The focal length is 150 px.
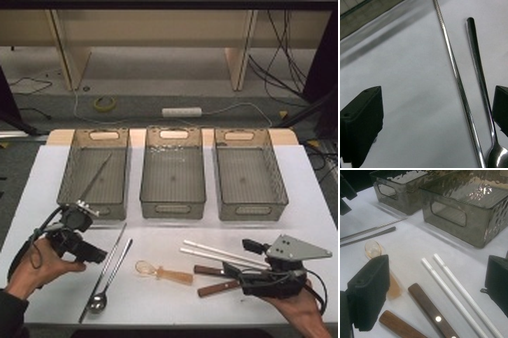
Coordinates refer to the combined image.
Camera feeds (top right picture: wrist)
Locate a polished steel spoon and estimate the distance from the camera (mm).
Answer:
(482,91), 157 mm

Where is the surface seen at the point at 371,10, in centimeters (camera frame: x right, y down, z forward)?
(-4.9, -6.9, 14.2)

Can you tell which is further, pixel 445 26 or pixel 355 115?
pixel 445 26

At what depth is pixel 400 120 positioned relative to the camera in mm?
154

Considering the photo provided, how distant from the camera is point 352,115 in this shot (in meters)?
0.07

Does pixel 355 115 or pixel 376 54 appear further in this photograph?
pixel 376 54

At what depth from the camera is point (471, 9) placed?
16.0cm

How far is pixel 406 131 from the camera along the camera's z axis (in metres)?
0.15

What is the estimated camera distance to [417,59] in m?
0.16

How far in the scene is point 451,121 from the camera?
6.09 inches

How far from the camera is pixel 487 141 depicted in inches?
6.07

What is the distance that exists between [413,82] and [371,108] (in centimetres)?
7.9

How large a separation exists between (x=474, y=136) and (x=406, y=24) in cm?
13.5

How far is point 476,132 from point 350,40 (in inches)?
6.33

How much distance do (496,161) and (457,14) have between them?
157mm

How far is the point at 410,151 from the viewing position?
153 mm

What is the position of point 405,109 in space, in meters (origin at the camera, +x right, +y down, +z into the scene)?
(-0.019, 0.026, 0.155)

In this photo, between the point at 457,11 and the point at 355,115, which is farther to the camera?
the point at 457,11
